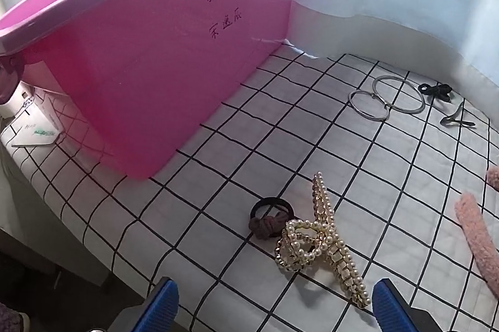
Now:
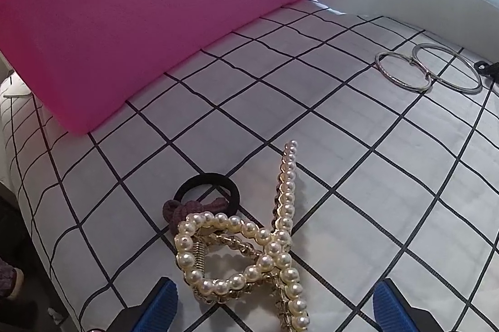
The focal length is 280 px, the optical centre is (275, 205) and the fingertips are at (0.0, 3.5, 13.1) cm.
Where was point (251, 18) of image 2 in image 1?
[251, 70]
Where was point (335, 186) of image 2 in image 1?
[343, 194]
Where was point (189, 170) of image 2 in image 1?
[252, 197]
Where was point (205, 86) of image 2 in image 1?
[238, 133]
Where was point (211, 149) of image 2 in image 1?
[262, 181]
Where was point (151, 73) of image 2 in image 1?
[192, 126]
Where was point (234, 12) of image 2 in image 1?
[240, 67]
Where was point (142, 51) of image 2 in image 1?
[189, 110]
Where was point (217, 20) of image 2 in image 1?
[232, 78]
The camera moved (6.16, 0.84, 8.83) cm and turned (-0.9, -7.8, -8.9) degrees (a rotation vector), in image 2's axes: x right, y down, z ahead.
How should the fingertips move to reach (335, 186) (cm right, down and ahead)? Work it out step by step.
In image 1: (343, 194)
Lens distortion: small
With the camera's turn undone = (343, 194) rotated by (0.9, 7.8, 8.9) degrees = (386, 203)
Parallax in x = 386 − 335 = 51 px
Pixels from centre = 386 − 275 = 111 px
Depth = (focal length × move right − pixels from centre × move ahead) ÷ parallax = (280 × 6.16 − 111 × 8.83) ÷ 51 = (1724.8 − 980.13) ÷ 51 = 744.67 ÷ 51 = 14.6 cm
Right of the camera = (x − centre x) × depth ÷ focal length = (335 − 275) × 14.6 ÷ 280 = 3.1 cm
Down from the camera = (y − centre y) × depth ÷ focal length = (186 − 205) × 14.6 ÷ 280 = -1.0 cm
From the fingertips = (right, down, depth) − fingertips = (3.1, -1.0, 14.6) − (0.0, 3.5, 13.1) = (3.1, -4.5, 1.5) cm
Between the fingers? no
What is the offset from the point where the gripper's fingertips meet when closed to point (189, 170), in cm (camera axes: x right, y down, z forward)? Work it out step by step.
In image 1: (252, 197)
Lens distortion: small
With the camera's turn undone = (252, 197) rotated by (0.9, 7.8, 8.9) degrees = (292, 192)
Parallax in x = 292 − 189 = 103 px
Pixels from centre = 292 − 275 = 17 px
Depth = (focal length × move right − pixels from centre × move ahead) ÷ parallax = (280 × 6.16 − 17 × 8.83) ÷ 103 = (1724.8 − 150.11) ÷ 103 = 1574.69 ÷ 103 = 15.3 cm
Right of the camera ≈ -4.9 cm
Down from the camera ≈ -2.0 cm
From the fingertips = (right, down, depth) − fingertips = (-4.9, -2.0, 15.3) − (0.0, 3.5, 13.1) = (-4.9, -5.5, 2.2) cm
Between the fingers? no
